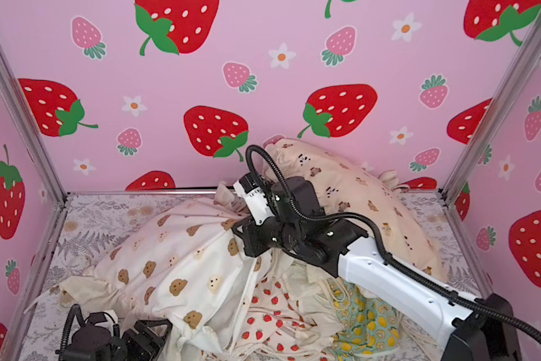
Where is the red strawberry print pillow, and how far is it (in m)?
(287, 316), 0.905 m
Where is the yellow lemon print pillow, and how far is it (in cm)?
(368, 324), 88.1 cm
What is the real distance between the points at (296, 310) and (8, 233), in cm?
71.9
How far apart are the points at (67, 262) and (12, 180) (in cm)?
24.5
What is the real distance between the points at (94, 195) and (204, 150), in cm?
36.8
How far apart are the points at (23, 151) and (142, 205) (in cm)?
34.3
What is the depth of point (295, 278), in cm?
92.6
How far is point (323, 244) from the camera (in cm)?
61.1
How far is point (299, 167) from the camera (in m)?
1.025
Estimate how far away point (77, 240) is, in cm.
113.3
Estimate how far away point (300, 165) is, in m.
1.028
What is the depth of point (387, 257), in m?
0.556
